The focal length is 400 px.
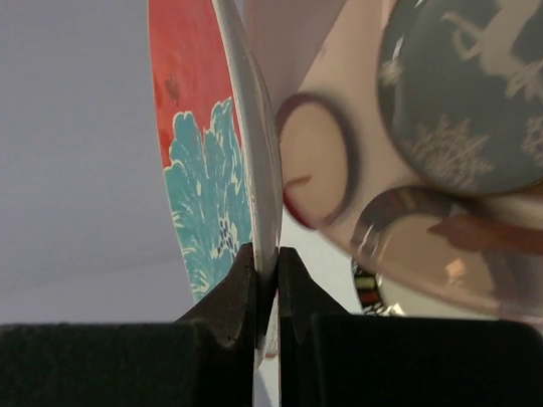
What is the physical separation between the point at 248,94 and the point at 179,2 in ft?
0.38

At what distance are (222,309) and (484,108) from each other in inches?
13.48

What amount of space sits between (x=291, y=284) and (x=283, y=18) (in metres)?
0.44

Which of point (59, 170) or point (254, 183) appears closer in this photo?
point (254, 183)

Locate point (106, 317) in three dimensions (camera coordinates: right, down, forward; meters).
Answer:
(-0.383, 0.263, 0.914)

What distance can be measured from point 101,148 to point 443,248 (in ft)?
1.55

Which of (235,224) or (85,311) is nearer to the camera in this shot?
(235,224)

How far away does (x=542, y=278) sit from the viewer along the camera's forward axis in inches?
13.08

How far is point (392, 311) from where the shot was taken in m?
0.50

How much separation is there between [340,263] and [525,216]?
286 mm

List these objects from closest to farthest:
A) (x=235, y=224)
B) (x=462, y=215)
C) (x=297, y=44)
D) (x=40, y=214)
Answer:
(x=235, y=224), (x=462, y=215), (x=297, y=44), (x=40, y=214)

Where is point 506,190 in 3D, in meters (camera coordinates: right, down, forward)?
(0.200, -0.011, 0.335)

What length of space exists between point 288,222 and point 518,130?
1.418ft

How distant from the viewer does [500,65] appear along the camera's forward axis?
326 mm

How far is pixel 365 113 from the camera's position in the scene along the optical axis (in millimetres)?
492

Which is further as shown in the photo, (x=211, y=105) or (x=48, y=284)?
(x=48, y=284)

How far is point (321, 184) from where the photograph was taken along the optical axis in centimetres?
59.2

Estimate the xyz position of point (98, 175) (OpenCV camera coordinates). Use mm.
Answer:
(-275, -45, 623)

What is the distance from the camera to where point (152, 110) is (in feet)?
1.76

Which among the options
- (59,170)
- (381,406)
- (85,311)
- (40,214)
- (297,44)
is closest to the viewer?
(381,406)

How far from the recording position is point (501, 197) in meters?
0.34

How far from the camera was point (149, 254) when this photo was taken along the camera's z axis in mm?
966

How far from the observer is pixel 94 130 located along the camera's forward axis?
53.3cm
